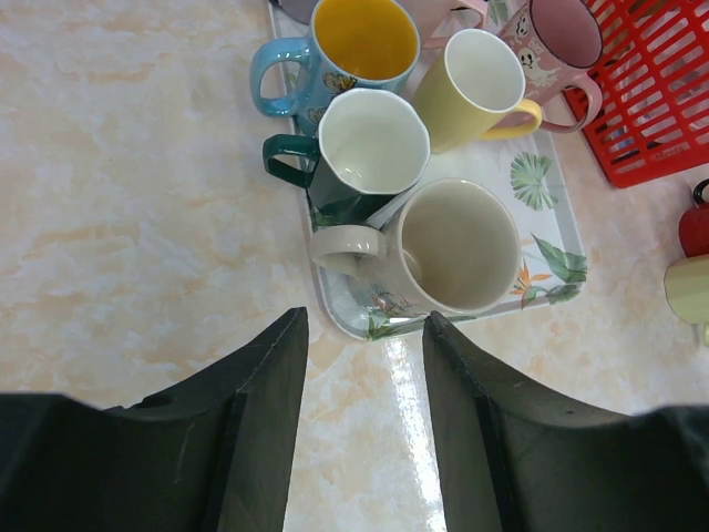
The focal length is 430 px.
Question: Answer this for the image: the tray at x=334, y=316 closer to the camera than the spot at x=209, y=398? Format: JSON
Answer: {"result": false}

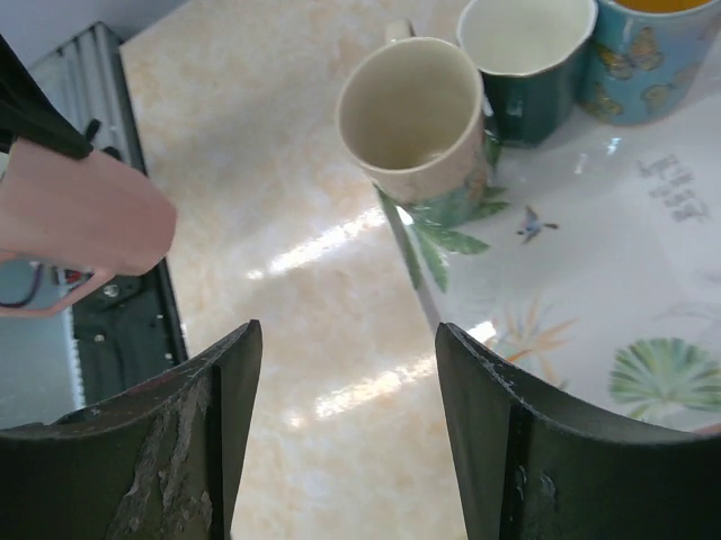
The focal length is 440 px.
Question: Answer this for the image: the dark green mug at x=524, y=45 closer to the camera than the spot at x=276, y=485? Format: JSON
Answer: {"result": true}

